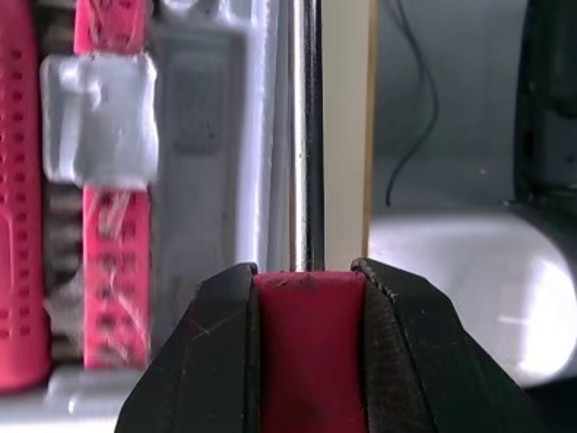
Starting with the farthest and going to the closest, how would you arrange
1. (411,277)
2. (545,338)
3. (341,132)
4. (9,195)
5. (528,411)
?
(545,338) > (341,132) > (9,195) > (411,277) > (528,411)

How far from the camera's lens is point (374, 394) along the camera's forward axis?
0.269 ft

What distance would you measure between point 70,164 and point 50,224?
0.016 m

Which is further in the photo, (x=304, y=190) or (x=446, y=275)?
(x=446, y=275)

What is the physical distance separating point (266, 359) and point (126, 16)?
94mm

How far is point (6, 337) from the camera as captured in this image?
0.136 m

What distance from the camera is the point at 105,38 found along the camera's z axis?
0.447 ft

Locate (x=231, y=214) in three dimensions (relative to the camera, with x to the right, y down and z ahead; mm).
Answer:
(-16, -1, 160)

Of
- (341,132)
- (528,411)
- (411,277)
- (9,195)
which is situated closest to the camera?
(528,411)

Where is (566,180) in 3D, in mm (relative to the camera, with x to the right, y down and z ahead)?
(130, -17, 281)

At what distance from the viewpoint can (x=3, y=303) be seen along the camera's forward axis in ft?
0.439

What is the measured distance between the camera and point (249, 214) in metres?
0.156

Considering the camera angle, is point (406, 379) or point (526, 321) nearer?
point (406, 379)

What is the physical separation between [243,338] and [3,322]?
8.8cm

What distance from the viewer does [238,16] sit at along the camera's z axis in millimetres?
150

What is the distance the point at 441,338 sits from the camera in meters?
0.072

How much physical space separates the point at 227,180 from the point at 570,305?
0.188 m

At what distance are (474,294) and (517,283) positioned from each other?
0.021 metres

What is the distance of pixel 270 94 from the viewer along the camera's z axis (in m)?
0.151

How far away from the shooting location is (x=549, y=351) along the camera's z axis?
0.274 meters

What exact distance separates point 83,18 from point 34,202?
4.5 centimetres

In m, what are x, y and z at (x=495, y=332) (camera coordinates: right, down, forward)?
(0.100, 0.056, 0.285)

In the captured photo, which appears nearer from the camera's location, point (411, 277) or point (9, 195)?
point (411, 277)
